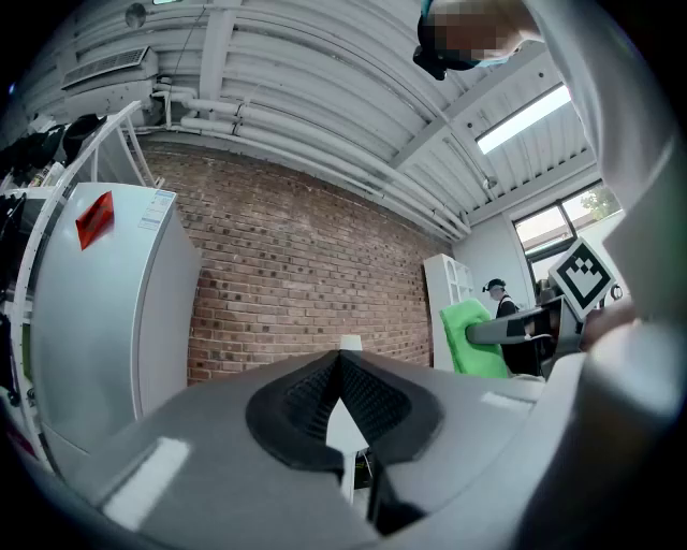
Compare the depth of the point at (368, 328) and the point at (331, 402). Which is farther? point at (368, 328)
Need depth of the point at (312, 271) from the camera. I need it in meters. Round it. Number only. 1.20
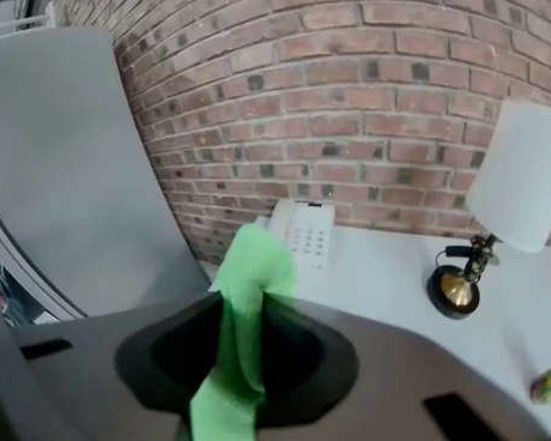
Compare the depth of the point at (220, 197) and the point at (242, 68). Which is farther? point at (220, 197)
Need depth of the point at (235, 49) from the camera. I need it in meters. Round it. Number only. 0.31
